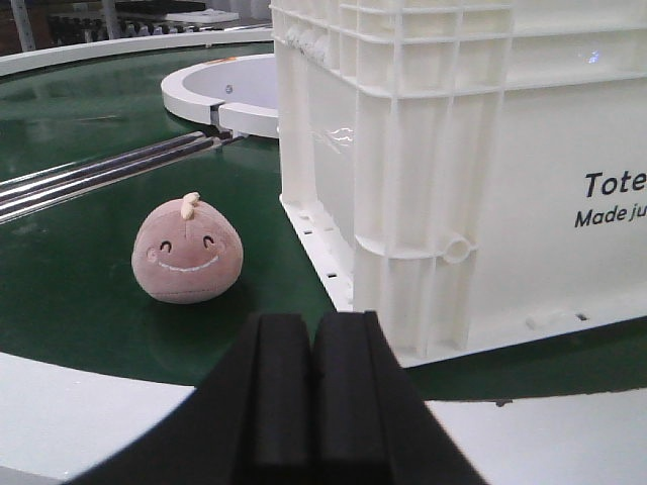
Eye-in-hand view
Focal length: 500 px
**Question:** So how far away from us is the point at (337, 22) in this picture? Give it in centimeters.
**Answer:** Around 30.1 centimeters.

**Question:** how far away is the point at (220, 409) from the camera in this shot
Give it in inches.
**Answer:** About 3.0 inches from the camera.

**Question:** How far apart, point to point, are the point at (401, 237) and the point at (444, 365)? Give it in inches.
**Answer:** Looks like 3.8 inches.

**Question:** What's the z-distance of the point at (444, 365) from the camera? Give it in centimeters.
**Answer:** I'd say 32.1 centimeters.

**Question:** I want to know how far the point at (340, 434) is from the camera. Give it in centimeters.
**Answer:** 7.5 centimeters or so.

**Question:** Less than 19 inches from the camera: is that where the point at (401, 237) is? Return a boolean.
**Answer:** true

